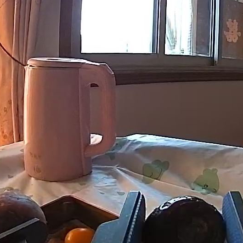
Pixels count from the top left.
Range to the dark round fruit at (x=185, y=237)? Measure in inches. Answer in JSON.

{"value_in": 4.0}

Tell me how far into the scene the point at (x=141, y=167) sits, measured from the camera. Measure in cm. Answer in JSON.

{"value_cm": 50.0}

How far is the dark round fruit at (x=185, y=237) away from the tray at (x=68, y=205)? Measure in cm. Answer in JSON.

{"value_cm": 27.5}

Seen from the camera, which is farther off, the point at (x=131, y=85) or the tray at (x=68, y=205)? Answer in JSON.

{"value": "point at (x=131, y=85)"}

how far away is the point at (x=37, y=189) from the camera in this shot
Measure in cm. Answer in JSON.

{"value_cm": 46.6}

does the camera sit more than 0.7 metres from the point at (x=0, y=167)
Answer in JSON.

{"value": false}

